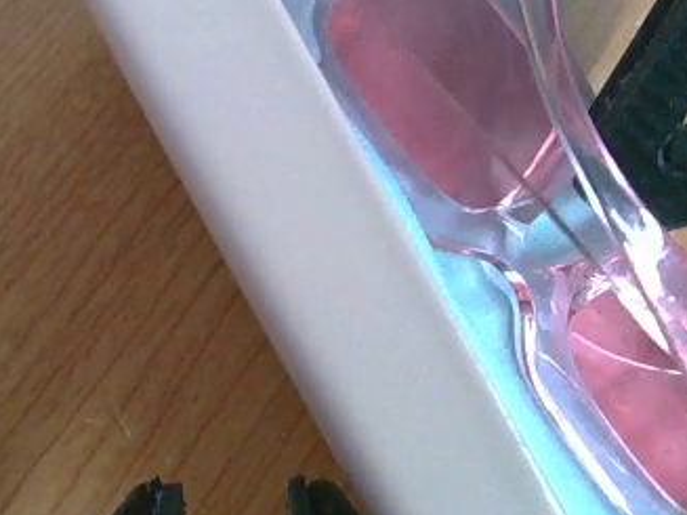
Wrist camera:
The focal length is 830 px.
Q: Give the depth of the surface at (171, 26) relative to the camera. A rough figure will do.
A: 73 mm
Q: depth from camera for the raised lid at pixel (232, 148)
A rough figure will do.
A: 73 mm
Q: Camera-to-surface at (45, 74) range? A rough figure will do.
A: 133 mm
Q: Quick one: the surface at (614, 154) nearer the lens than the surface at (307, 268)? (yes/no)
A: no
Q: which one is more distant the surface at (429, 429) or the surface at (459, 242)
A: the surface at (459, 242)
